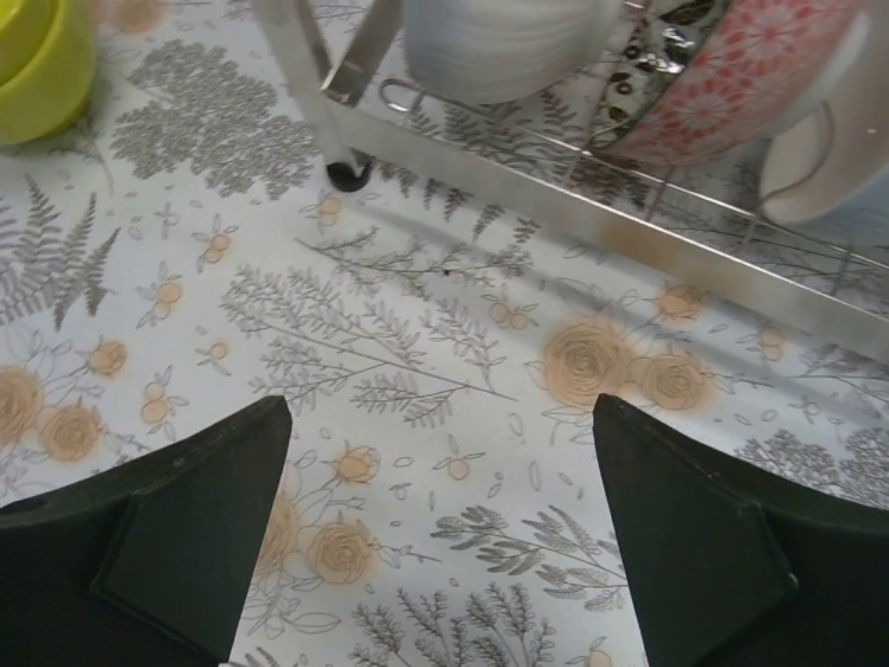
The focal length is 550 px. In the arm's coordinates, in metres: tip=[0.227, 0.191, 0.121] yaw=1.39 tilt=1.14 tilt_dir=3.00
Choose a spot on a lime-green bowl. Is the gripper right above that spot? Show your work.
Lime-green bowl: pixel (45, 97)
Spot straight below the gripper: (460, 443)
Gap right in the image: about -0.204 m
Gap up in the image: about 0.166 m
Image right, in the arm's axes = (cos(yaw), sin(yaw)) = (cos(1.39), sin(1.39)) = (0.180, 0.984)
Image up, in the arm's axes = (-sin(yaw), cos(yaw)) = (-0.984, 0.180)
Move = gap right * image right + gap up * image up = -0.204 * (0.180, 0.984) + 0.166 * (-0.984, 0.180) = (-0.200, -0.171) m
New position = tip + move = (0.227, 0.191) + (-0.200, -0.171) = (0.027, 0.020) m
Length of the move = sqrt((-0.200)^2 + (-0.171)^2) = 0.263 m
Lined up (within 0.02 m)? 0.263 >= 0.02, so no
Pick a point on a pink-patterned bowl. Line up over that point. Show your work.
Pink-patterned bowl: pixel (770, 47)
Spot straight below the gripper: (460, 443)
Gap right in the image: about 0.096 m
Gap up in the image: about 0.102 m
Image right, in the arm's axes = (cos(yaw), sin(yaw)) = (cos(1.39), sin(1.39)) = (0.180, 0.984)
Image up, in the arm's axes = (-sin(yaw), cos(yaw)) = (-0.984, 0.180)
Move = gap right * image right + gap up * image up = 0.096 * (0.180, 0.984) + 0.102 * (-0.984, 0.180) = (-0.083, 0.113) m
New position = tip + move = (0.227, 0.191) + (-0.083, 0.113) = (0.144, 0.304) m
Length of the move = sqrt((-0.083)^2 + 0.113^2) = 0.140 m
Lined up already (within 0.02 m)? 0.140 >= 0.02, so no
